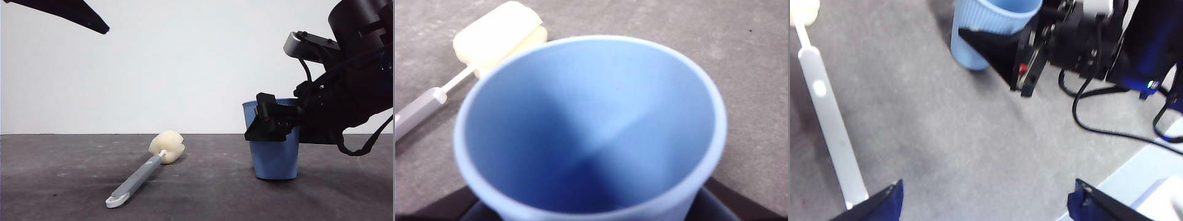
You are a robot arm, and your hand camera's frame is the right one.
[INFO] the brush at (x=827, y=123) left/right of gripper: left
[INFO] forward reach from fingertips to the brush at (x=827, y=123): 17.3 centimetres
